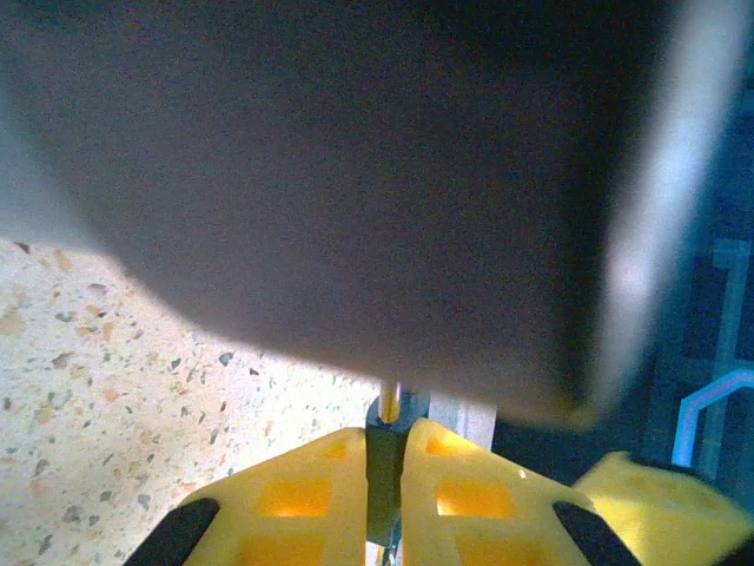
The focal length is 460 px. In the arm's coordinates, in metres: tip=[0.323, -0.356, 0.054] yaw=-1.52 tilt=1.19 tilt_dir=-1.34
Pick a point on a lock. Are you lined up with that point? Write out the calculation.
Lock: at (383, 442)
Spot straight below the gripper: (223, 406)
Offset right in the image ≈ -0.009 m, after correcting for the viewing angle (in raw pixels, the point is right of the landing spot)
Offset up in the image ≈ 0.008 m, after correcting for the viewing angle (in raw pixels, the point is below the landing spot)
Image right, in the arm's axes = (cos(yaw), sin(yaw)) = (cos(-1.52), sin(-1.52)) = (0.051, -0.999)
Image up, in the arm's axes = (-sin(yaw), cos(yaw)) = (0.999, 0.051)
Move = offset right × image right + offset up × image up = -0.009 × (0.051, -0.999) + 0.008 × (0.999, 0.051) = (0.008, 0.009) m
New position = tip + move = (0.323, -0.356) + (0.008, 0.009) = (0.331, -0.347) m
Distance to move = √(0.008² + 0.009²) = 0.012 m
Lined up (within 0.02 m)? 0.012 < 0.02, so yes
